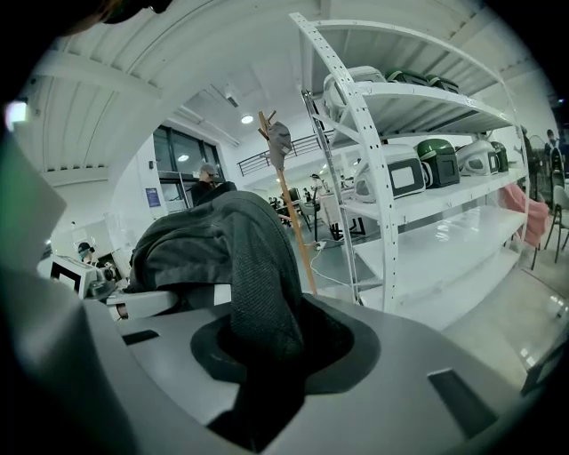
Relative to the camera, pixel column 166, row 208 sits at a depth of 2.63 m.
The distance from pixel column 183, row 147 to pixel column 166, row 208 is 2.73 m.
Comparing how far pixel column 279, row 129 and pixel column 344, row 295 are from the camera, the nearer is pixel column 279, row 129.
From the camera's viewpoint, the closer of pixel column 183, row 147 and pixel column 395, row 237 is pixel column 395, row 237.
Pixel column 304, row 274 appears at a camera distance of 1.52 m.
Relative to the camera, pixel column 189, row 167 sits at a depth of 3.91 m.
